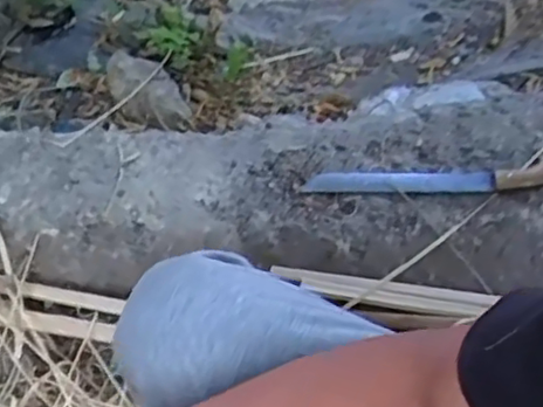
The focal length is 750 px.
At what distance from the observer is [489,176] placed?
0.924m

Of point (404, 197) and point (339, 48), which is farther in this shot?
point (339, 48)

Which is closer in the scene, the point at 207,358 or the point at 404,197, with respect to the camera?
the point at 207,358

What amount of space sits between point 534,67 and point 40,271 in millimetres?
884

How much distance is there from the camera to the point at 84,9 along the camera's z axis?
1.539 m

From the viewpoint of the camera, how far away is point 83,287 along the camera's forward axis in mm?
937

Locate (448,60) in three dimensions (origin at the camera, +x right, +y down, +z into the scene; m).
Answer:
(0.317, -0.257, 1.333)

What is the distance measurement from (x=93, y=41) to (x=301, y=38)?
43.3 cm

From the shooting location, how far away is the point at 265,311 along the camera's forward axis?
19.11 inches

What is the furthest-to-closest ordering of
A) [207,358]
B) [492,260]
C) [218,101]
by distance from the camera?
[218,101], [492,260], [207,358]

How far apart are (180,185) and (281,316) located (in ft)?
1.598

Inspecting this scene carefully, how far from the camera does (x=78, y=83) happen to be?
4.398 feet

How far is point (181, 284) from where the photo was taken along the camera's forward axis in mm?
492

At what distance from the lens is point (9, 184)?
945mm

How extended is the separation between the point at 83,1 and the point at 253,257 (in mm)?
876

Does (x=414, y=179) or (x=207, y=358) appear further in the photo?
(x=414, y=179)

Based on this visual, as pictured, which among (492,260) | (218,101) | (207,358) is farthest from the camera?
(218,101)

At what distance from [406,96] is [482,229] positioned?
34.0 cm

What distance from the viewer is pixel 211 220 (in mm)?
927

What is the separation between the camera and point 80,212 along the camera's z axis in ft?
3.033

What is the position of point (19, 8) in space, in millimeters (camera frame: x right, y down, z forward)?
(-531, -410, 1571)

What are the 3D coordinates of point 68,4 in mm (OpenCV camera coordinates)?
(-413, -406, 1517)

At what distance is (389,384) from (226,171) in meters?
0.559
